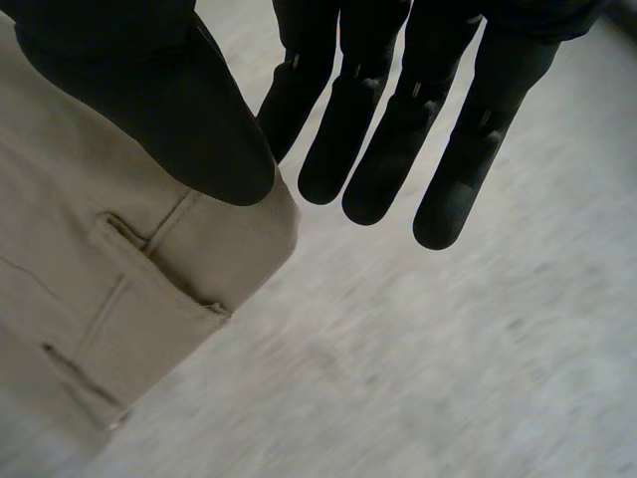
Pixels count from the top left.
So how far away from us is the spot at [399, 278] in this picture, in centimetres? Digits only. 59.9
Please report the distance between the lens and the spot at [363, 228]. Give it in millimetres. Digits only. 616
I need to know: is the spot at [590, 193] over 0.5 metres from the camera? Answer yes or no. yes
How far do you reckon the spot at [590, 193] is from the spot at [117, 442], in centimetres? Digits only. 90.3
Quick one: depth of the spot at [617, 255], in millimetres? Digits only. 737
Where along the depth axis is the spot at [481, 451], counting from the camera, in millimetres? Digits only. 531
